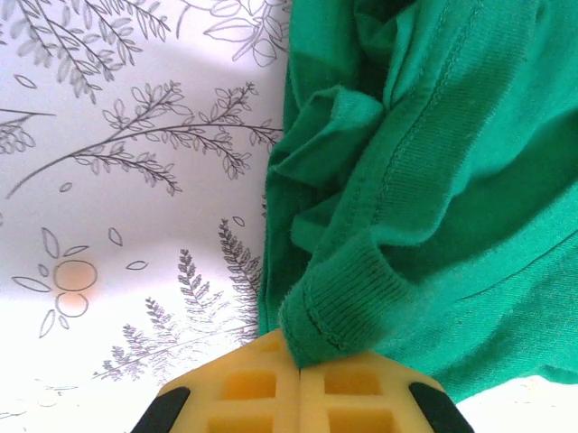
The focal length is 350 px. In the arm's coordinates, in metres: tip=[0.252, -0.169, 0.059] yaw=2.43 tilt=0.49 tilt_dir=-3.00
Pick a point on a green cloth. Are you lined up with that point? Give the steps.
Green cloth: pixel (422, 234)
Spot straight below the gripper: (261, 299)
Gap right in the picture ≈ 0.026 m
Gap up in the picture ≈ 0.031 m
Picture right, in the arm's axes = (cos(yaw), sin(yaw)) = (cos(2.43), sin(2.43)) = (-0.757, 0.653)
Picture up, in the arm's axes = (-sin(yaw), cos(yaw)) = (-0.653, -0.757)
Move = gap right × picture right + gap up × picture up = 0.026 × (-0.757, 0.653) + 0.031 × (-0.653, -0.757) = (-0.040, -0.006) m
New position = tip + move = (0.252, -0.169) + (-0.040, -0.006) = (0.212, -0.175) m
Distance to move = √((-0.040)² + (-0.006)²) = 0.040 m
Lined up (within 0.02 m)? 0.040 ≥ 0.02, so no
